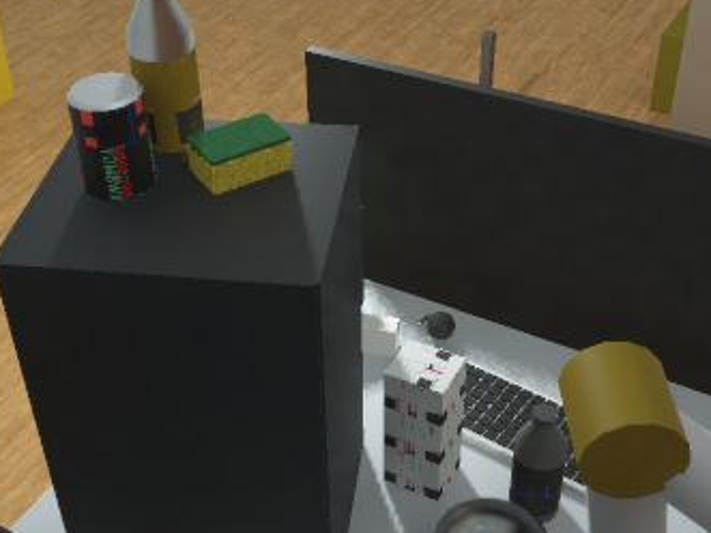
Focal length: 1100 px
The camera depth at the box at <422, 420> is 1.3 m.
The camera sees the bottle at <540, 465> at a depth of 1.3 m.
The distance from the camera to the block at <381, 334> is 1.6 m.
Of point <368, 428> and the can at <112, 136>, the more distant from the viewpoint is point <368, 428>.
The camera sees point <183, 276> at a depth of 1.0 m.
